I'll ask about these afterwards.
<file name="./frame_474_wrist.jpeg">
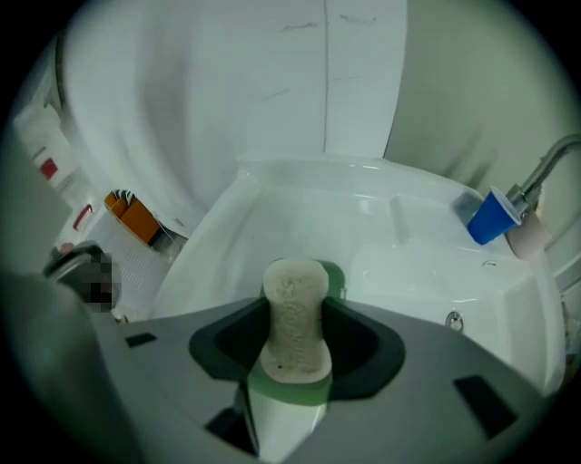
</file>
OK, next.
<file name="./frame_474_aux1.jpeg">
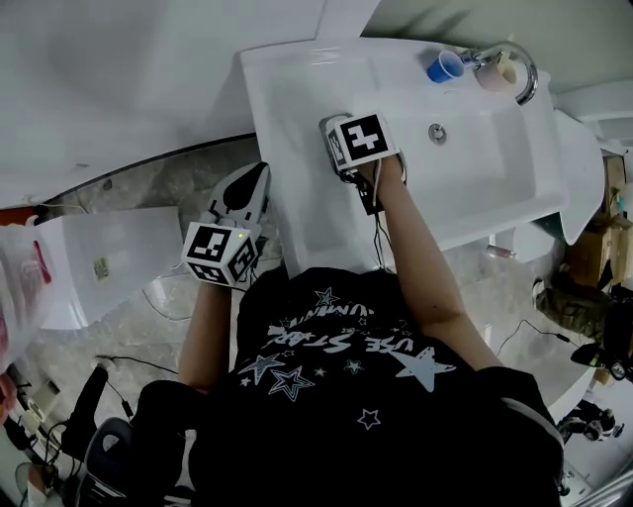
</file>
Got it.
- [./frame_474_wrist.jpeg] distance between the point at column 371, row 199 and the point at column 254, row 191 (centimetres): 20.2
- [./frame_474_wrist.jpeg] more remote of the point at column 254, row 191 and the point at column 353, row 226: point at column 254, row 191
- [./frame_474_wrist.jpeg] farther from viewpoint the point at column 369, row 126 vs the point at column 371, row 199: point at column 371, row 199
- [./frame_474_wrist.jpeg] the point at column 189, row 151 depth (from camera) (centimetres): 29.9
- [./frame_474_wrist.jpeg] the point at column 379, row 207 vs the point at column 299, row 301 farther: point at column 379, row 207
